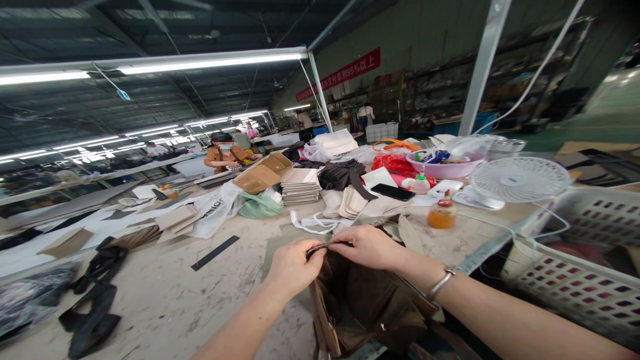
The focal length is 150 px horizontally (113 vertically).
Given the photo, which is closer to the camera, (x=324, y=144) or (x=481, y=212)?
(x=481, y=212)

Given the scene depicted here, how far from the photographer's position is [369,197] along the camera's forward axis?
65.9cm

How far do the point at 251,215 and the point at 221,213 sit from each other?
0.457 ft

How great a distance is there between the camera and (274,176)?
694 mm

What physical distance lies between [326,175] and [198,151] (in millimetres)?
4689

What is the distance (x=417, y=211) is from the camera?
54.3cm

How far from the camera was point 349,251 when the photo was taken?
0.821 feet

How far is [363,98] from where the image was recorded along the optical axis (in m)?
5.502

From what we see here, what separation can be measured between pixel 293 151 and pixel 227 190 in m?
0.995

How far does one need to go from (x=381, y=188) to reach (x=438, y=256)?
0.397 meters

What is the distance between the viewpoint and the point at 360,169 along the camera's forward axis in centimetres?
80.9

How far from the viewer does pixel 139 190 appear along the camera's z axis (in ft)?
4.133

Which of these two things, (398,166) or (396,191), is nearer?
(396,191)

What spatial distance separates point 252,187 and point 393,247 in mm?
665

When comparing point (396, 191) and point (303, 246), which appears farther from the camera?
point (396, 191)

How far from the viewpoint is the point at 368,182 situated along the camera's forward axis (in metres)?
0.804

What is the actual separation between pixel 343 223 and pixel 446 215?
0.972 feet

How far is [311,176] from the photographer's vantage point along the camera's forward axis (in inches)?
30.66

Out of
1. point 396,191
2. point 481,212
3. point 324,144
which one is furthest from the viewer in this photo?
point 324,144

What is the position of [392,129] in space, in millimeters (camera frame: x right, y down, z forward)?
(1877, -1763, 3757)

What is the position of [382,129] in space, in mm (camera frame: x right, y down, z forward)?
(1725, -1872, 3972)

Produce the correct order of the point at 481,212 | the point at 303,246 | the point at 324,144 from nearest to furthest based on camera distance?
the point at 303,246 → the point at 481,212 → the point at 324,144

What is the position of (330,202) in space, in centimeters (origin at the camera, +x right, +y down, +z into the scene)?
(6.3, 10.1, 64.8)
